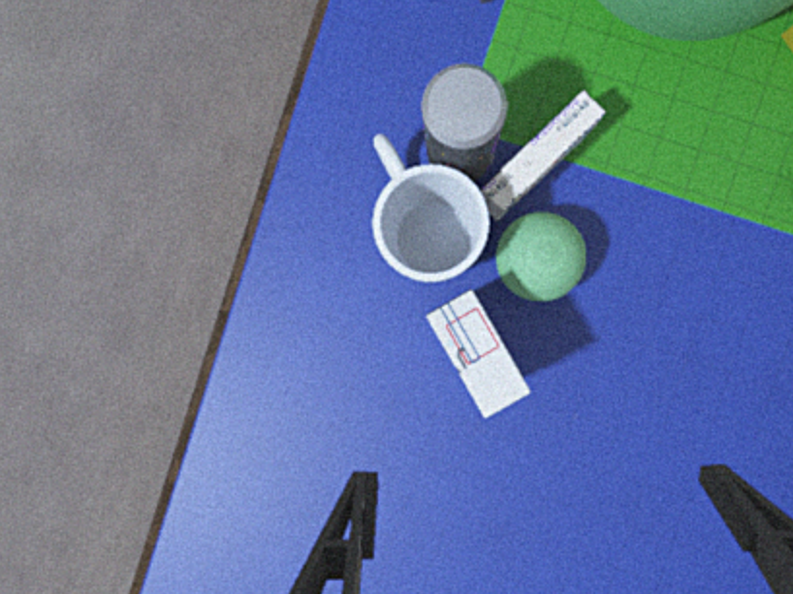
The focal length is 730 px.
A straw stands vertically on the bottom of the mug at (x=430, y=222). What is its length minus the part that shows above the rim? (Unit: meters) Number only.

0.098

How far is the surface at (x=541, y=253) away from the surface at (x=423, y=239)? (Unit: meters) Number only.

0.108

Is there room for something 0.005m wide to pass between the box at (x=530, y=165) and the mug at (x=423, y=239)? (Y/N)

Y

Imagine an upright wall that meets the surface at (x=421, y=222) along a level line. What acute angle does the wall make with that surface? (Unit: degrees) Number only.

90

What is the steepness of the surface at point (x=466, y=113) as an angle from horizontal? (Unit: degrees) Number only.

0

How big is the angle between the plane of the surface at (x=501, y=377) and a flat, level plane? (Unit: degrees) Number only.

0

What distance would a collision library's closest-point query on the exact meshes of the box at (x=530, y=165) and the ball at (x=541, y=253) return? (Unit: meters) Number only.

0.011

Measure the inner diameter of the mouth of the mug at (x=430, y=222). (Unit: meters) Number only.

0.068

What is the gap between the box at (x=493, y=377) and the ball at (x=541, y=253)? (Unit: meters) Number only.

0.028

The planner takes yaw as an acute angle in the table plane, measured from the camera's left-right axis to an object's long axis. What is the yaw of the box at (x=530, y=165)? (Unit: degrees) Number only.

44

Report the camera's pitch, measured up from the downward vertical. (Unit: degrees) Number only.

4

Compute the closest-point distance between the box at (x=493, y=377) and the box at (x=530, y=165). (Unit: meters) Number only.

0.063

